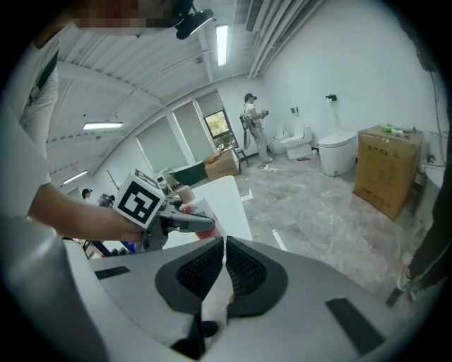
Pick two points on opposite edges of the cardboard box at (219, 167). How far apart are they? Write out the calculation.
True size ≈ 85.1 cm
Edges: (207, 173), (238, 160)
Apparent size = √((238 - 207)² + (173 - 160)²) = 34 px
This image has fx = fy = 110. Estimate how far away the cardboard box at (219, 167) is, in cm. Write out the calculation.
Distance = focal length × true size / apparent size = 110 × 85.1 / 34 = 275.3 cm
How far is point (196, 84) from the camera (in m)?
2.615
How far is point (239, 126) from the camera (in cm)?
341.6
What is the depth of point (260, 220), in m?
1.104
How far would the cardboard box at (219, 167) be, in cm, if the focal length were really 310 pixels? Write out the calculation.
Distance = focal length × true size / apparent size = 310 × 85.1 / 34 = 775.9 cm
